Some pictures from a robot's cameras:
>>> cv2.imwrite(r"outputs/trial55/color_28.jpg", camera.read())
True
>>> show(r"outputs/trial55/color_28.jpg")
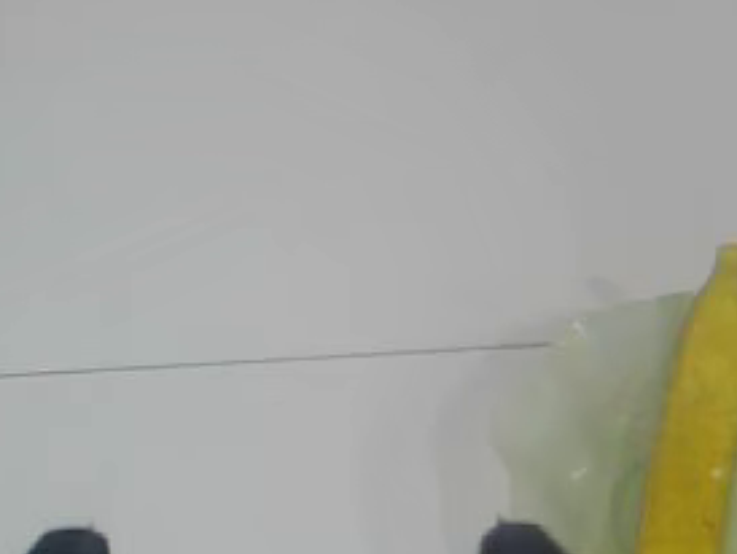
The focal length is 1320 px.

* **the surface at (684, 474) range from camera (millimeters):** 661
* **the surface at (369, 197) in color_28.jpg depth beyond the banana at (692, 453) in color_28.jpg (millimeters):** 161
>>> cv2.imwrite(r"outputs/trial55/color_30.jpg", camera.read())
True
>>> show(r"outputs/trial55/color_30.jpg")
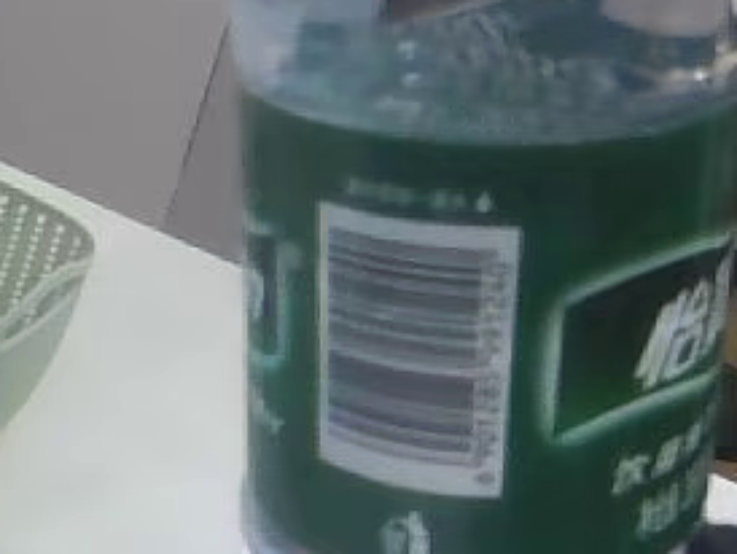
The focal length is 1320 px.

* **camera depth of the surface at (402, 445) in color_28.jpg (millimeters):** 715
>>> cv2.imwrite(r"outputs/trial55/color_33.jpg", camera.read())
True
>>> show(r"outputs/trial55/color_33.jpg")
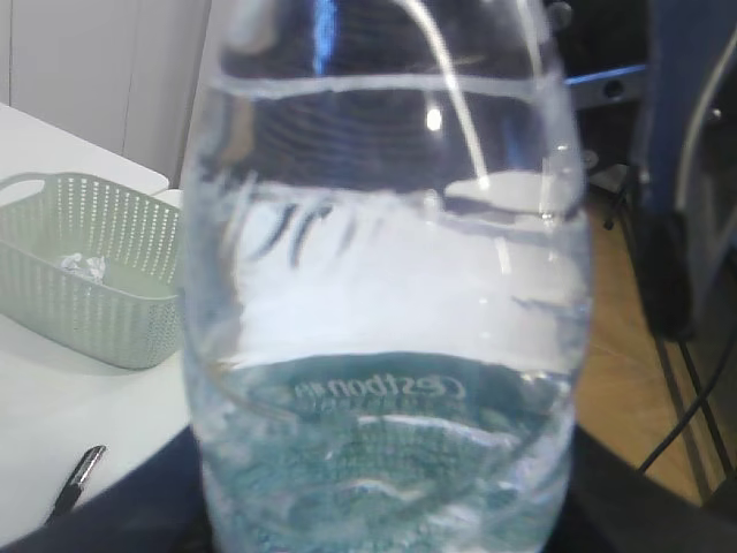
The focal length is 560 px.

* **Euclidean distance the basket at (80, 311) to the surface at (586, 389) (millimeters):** 1887
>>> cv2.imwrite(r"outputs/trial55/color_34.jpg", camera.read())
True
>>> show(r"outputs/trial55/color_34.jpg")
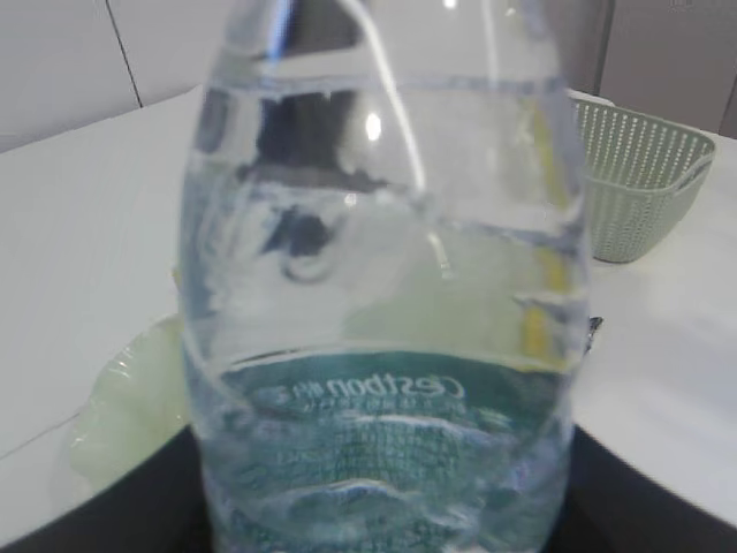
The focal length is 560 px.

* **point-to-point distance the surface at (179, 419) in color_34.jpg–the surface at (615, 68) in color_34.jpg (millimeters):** 1803
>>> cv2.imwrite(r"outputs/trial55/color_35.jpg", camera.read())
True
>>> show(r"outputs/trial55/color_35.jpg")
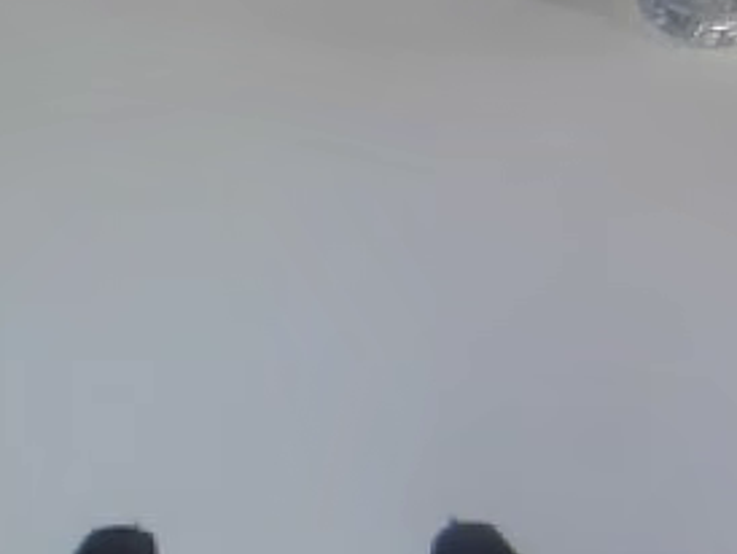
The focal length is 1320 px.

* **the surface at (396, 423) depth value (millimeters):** 398
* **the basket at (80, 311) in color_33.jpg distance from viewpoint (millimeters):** 466
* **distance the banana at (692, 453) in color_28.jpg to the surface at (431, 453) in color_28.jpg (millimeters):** 133
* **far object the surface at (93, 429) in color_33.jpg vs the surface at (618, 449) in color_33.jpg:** surface at (618, 449) in color_33.jpg
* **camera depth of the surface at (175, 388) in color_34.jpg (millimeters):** 436
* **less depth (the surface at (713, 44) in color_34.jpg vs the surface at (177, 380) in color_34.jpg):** surface at (177, 380) in color_34.jpg
